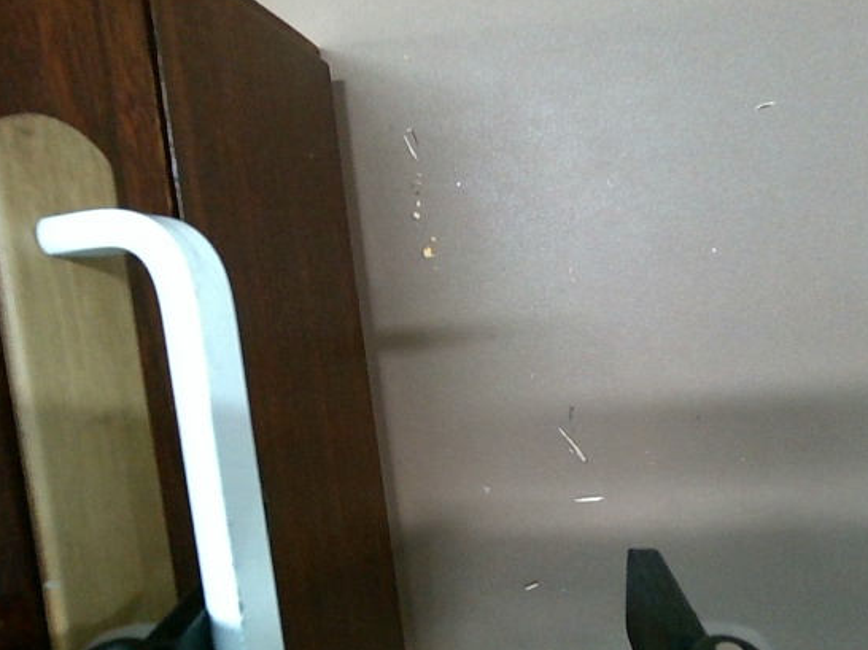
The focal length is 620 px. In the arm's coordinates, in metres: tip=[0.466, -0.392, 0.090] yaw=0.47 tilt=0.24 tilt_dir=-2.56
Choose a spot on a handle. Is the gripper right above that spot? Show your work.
Handle: pixel (185, 267)
Spot straight below the gripper: (516, 452)
Offset right in the image ≈ -0.033 m
Offset up in the image ≈ 0.080 m
Image right, in the arm's axes = (cos(yaw), sin(yaw)) = (cos(0.47), sin(0.47)) = (0.892, 0.453)
Image up, in the arm's axes = (-sin(yaw), cos(yaw)) = (-0.453, 0.892)
Move = offset right · image right + offset up · image up = -0.033 · (0.892, 0.453) + 0.080 · (-0.453, 0.892) = (-0.066, 0.056) m
Target = tip + move = (0.466, -0.392) + (-0.066, 0.056) = (0.400, -0.336) m
Length of the move = √((-0.066)² + 0.056²) = 0.087 m
Lined up (within 0.02 m)? 0.087 ≥ 0.02, so no
